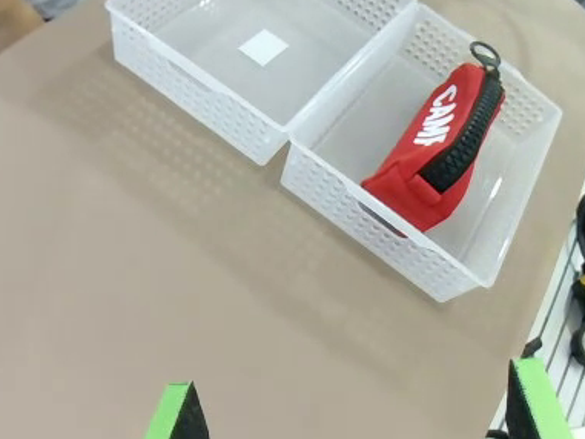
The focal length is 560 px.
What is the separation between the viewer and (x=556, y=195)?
633 mm

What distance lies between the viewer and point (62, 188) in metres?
0.46

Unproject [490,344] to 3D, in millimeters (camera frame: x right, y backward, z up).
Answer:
(191, -507, -121)

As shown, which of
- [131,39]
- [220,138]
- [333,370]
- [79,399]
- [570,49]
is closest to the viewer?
[79,399]

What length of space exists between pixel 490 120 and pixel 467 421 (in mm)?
279

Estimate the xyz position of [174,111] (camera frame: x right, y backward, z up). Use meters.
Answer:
(-0.114, -0.525, 0.105)

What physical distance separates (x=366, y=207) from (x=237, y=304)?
135 millimetres

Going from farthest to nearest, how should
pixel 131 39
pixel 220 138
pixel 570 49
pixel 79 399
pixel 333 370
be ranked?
1. pixel 570 49
2. pixel 220 138
3. pixel 131 39
4. pixel 333 370
5. pixel 79 399

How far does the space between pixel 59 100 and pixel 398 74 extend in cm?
38.5

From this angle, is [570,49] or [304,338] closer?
[304,338]

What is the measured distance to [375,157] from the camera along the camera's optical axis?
570 mm

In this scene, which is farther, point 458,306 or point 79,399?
point 458,306

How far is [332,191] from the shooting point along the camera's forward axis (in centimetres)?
47.8

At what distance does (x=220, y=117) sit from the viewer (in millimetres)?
501

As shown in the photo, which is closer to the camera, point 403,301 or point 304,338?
point 304,338

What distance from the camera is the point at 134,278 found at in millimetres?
439

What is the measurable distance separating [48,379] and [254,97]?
1.104 ft

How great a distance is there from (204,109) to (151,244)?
137 mm

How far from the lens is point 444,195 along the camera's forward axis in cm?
47.4

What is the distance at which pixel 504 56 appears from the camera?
738 millimetres

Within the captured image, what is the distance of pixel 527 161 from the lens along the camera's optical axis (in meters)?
0.57

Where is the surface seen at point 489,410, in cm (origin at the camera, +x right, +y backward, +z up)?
(18.1, -47.3, -17.6)

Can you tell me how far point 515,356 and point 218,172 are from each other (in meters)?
0.34
